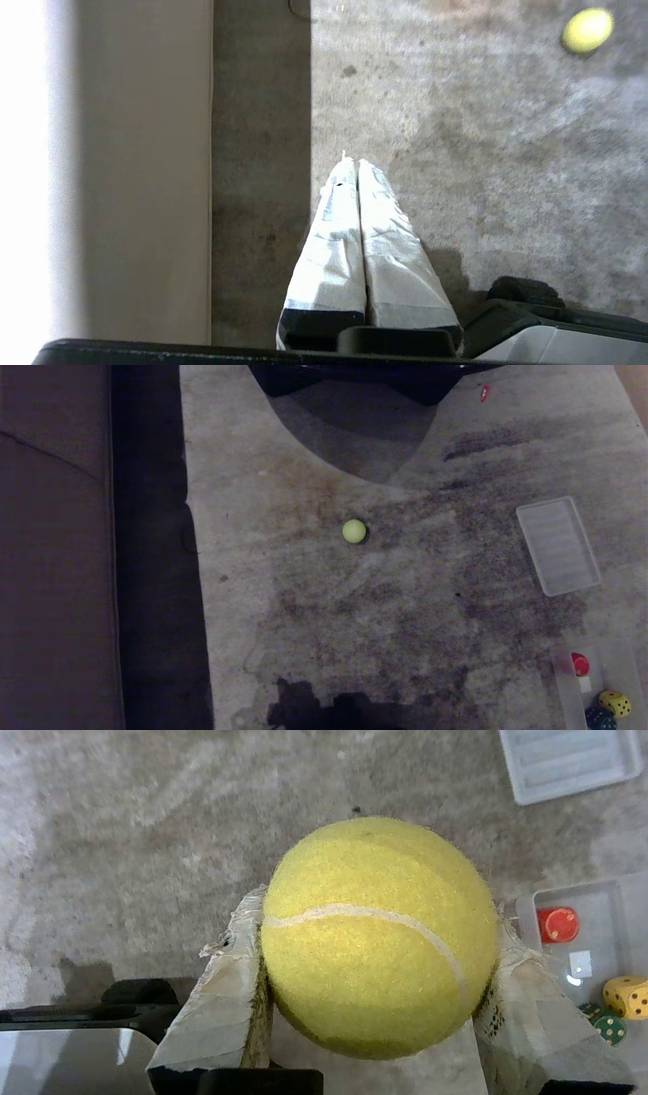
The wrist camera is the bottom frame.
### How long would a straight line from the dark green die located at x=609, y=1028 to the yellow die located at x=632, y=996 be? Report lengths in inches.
Best guess: 2.1 in.

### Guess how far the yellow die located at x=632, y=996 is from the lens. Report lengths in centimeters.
It's 48.0 cm away.

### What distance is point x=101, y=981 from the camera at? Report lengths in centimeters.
Estimated at 61.8 cm.

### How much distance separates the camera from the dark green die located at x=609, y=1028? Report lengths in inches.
Estimated at 19.0 in.

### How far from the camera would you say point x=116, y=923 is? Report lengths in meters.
Point x=116, y=923 sits about 0.612 m away.

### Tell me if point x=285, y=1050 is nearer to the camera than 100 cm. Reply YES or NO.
YES

